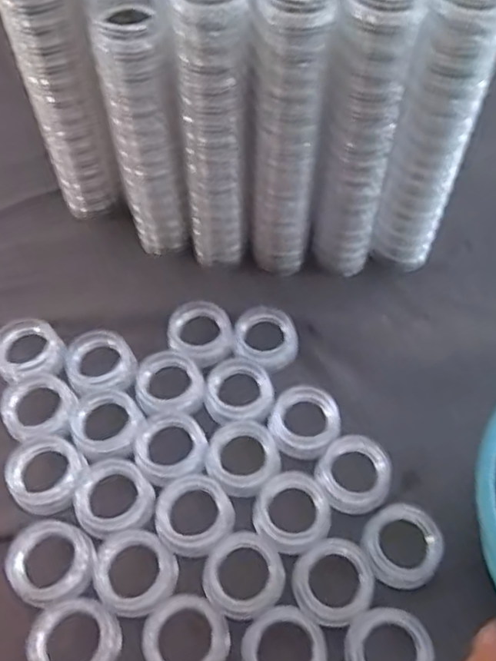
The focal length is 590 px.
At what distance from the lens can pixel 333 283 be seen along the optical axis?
70.9 cm

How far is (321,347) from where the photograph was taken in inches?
27.00

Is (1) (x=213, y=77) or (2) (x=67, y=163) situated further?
(2) (x=67, y=163)

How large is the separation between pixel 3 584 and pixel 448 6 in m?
0.60

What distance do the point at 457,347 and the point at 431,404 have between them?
0.235 feet

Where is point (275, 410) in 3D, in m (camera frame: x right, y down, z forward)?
(0.028, 0.079, 0.590)

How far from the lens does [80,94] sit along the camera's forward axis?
0.62 meters

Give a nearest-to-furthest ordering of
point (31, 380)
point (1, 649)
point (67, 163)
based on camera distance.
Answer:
point (1, 649) < point (31, 380) < point (67, 163)

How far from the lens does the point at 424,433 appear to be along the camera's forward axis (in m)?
0.67

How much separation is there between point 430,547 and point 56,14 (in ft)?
1.90

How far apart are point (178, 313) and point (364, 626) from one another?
355mm

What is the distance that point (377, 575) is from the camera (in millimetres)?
514

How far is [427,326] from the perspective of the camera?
658 mm

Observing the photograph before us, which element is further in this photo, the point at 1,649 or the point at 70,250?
the point at 70,250

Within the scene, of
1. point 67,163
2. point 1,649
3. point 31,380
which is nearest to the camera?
point 1,649

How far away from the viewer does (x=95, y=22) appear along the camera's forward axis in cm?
49.9

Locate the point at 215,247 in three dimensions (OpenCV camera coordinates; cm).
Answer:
(-3.7, -9.5, 68.9)

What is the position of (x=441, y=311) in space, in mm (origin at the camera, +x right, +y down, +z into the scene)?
(223, -22, 676)

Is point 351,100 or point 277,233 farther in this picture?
point 277,233

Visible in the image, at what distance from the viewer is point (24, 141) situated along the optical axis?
83.3 cm

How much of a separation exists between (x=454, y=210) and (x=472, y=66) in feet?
0.85

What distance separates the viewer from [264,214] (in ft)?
2.09

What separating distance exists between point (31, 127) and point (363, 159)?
492 mm
